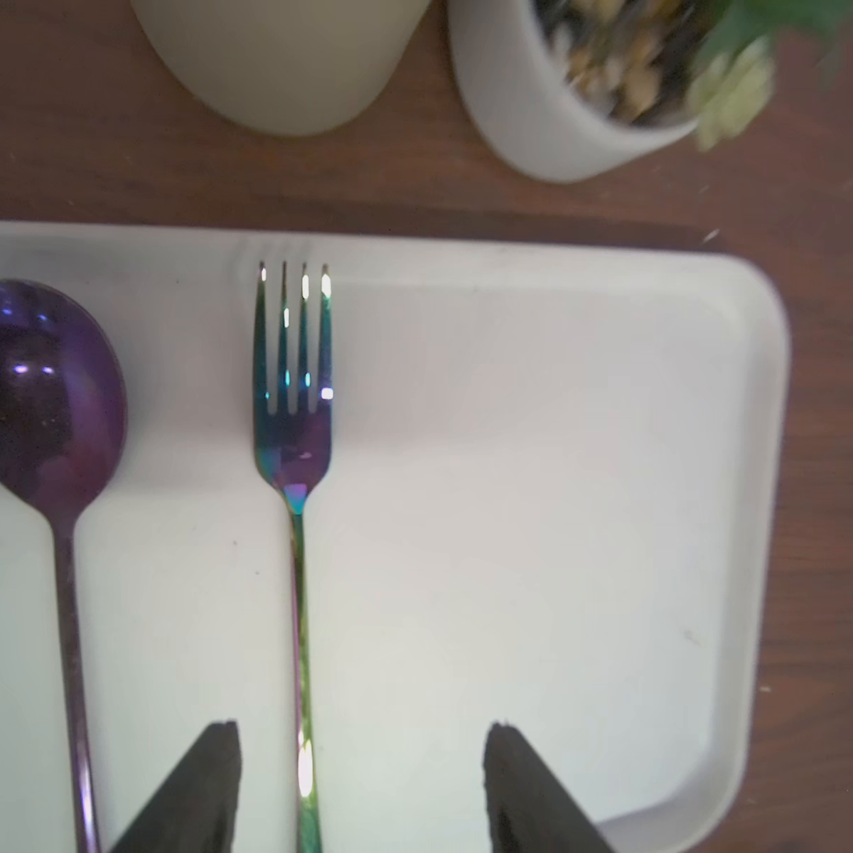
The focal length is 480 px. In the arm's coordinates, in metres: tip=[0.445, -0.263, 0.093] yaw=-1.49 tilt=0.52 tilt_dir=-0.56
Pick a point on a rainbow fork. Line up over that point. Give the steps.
Rainbow fork: at (294, 443)
Where the gripper would land: (293, 607)
Offset right in the image ≈ 0.000 m
Offset up in the image ≈ 0.050 m
Image right, in the arm's axes = (cos(yaw), sin(yaw)) = (cos(-1.49), sin(-1.49)) = (0.081, -0.997)
Image up, in the arm's axes = (-sin(yaw), cos(yaw)) = (0.997, 0.081)
Move = offset right × image right + offset up × image up = 0.000 × (0.081, -0.997) + 0.050 × (0.997, 0.081) = (0.050, 0.004) m
New position = tip + move = (0.445, -0.263) + (0.050, 0.004) = (0.495, -0.259) m
Length of the move = √(0.050² + 0.004²) = 0.050 m
Lined up before the move (within 0.02 m)? 0.050 ≥ 0.02, so no
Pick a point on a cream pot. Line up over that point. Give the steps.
Cream pot: at (281, 67)
Where the gripper would land: (293, 607)
Offset right in the image ≈ -0.009 m
Offset up in the image ≈ 0.132 m
Image right, in the arm's axes = (cos(yaw), sin(yaw)) = (cos(-1.49), sin(-1.49)) = (0.081, -0.997)
Image up, in the arm's axes = (-sin(yaw), cos(yaw)) = (0.997, 0.081)
Move = offset right × image right + offset up × image up = -0.009 × (0.081, -0.997) + 0.132 × (0.997, 0.081) = (0.131, 0.020) m
New position = tip + move = (0.445, -0.263) + (0.131, 0.020) = (0.576, -0.243) m
Length of the move = √(0.131² + 0.020²) = 0.133 m
Lined up before the move (within 0.02 m)? 0.133 ≥ 0.02, so no
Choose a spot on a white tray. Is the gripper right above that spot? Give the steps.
White tray: at (636, 288)
Where the gripper would land: (293, 607)
Offset right in the image ≈ 0.129 m
Offset up in the image ≈ 0.103 m
Image right, in the arm's axes = (cos(yaw), sin(yaw)) = (cos(-1.49), sin(-1.49)) = (0.081, -0.997)
Image up, in the arm's axes = (-sin(yaw), cos(yaw)) = (0.997, 0.081)
Move = offset right × image right + offset up × image up = 0.129 × (0.081, -0.997) + 0.103 × (0.997, 0.081) = (0.113, -0.120) m
New position = tip + move = (0.445, -0.263) + (0.113, -0.120) = (0.558, -0.383) m
Length of the move = √(0.113² + (-0.120)²) = 0.165 m
Lined up (within 0.02 m)? 0.165 ≥ 0.02, so no
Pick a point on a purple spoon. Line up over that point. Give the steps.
Purple spoon: at (37, 392)
Where the gripper would land: (293, 607)
Offset right in the image ≈ -0.065 m
Offset up in the image ≈ 0.063 m
Image right, in the arm's axes = (cos(yaw), sin(yaw)) = (cos(-1.49), sin(-1.49)) = (0.081, -0.997)
Image up, in the arm's axes = (-sin(yaw), cos(yaw)) = (0.997, 0.081)
Move = offset right × image right + offset up × image up = -0.065 × (0.081, -0.997) + 0.063 × (0.997, 0.081) = (0.058, 0.070) m
New position = tip + move = (0.445, -0.263) + (0.058, 0.070) = (0.503, -0.193) m
Length of the move = √(0.058² + 0.070²) = 0.091 m
Lined up before the move (within 0.02 m)? 0.091 ≥ 0.02, so no
